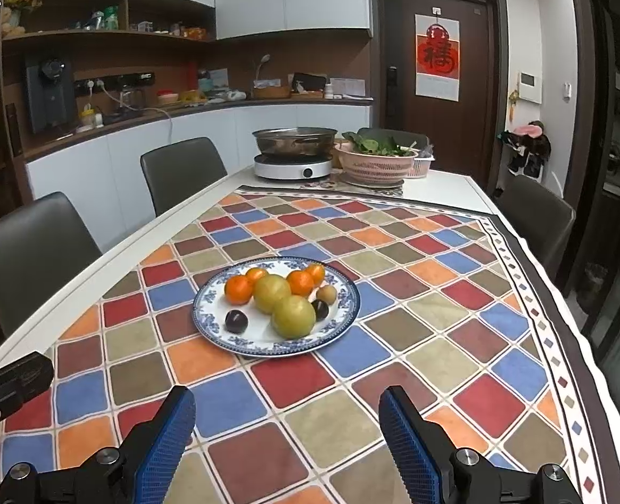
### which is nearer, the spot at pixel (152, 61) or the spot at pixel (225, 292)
the spot at pixel (225, 292)

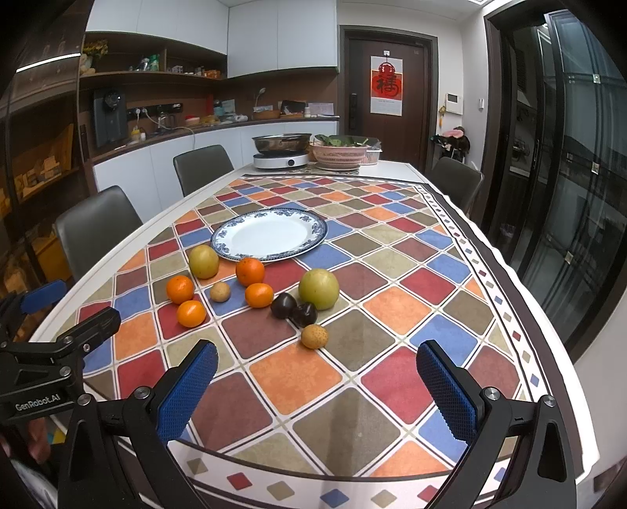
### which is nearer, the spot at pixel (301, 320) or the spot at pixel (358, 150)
the spot at pixel (301, 320)

